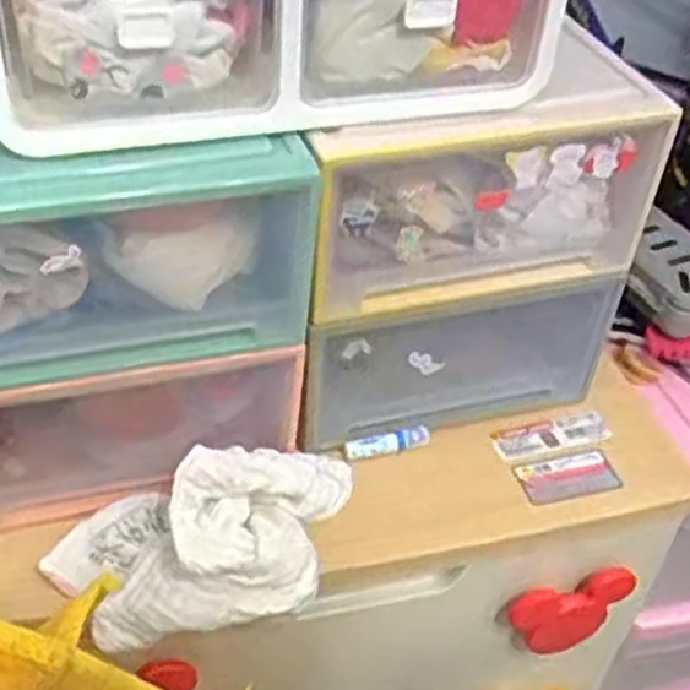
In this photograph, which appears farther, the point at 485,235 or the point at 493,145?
the point at 485,235

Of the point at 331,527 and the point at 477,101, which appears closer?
the point at 477,101

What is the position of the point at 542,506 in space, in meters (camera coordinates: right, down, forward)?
(0.145, 0.120, 0.727)

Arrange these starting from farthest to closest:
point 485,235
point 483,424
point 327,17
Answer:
1. point 483,424
2. point 485,235
3. point 327,17

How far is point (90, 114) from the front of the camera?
0.543 meters

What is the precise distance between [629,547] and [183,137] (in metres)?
0.469

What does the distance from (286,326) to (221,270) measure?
0.184 ft

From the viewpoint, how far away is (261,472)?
649 millimetres

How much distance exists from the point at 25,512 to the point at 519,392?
1.263 ft

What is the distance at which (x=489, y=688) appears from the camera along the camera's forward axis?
90.4 cm

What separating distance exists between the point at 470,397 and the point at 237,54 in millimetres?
335

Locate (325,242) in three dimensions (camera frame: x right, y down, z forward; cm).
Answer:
(-1.2, -6.4, 60.5)

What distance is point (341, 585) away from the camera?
2.256 ft

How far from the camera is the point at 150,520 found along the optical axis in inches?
26.39

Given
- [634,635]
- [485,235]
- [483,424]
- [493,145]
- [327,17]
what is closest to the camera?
[327,17]

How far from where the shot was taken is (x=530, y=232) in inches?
26.70

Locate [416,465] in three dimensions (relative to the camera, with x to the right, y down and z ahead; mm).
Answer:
(54, 92, 745)

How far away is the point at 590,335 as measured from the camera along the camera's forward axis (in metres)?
0.772

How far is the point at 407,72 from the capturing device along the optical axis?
0.584 m

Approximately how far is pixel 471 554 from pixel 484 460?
8.2 centimetres

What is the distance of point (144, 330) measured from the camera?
23.54 inches

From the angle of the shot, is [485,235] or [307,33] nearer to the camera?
[307,33]

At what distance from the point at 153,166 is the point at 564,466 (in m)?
0.395
